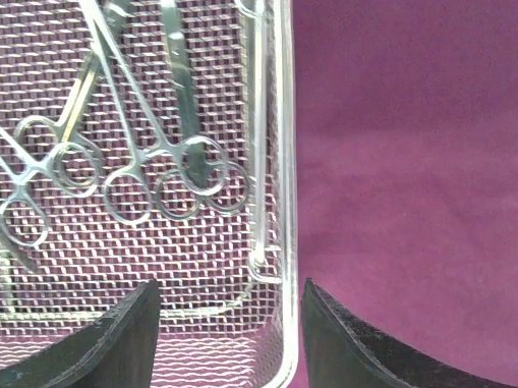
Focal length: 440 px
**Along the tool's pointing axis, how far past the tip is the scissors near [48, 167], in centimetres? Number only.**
10.8

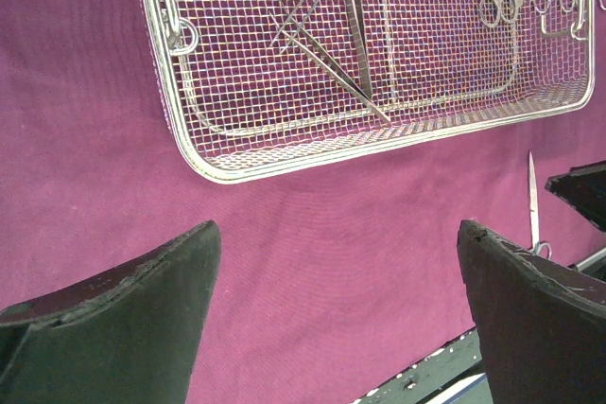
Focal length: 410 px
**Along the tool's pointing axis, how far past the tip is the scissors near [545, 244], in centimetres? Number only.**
15.4

